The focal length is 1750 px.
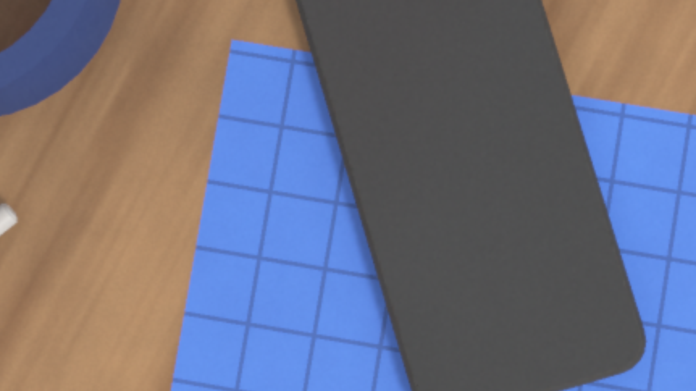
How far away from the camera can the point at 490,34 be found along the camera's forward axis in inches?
20.09

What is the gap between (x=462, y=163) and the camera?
0.51m

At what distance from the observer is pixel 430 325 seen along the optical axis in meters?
0.51

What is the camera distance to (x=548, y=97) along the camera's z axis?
50.9 centimetres

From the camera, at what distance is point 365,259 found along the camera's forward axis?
1.692 ft

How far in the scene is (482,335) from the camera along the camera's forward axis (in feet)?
1.66

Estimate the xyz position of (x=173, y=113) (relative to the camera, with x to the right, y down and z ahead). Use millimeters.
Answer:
(-52, -24, 519)

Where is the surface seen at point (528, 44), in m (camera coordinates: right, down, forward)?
(0.053, -0.044, 0.510)

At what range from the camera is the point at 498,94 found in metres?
0.51

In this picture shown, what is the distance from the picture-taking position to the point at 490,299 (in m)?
0.51

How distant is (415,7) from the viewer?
51.1 centimetres
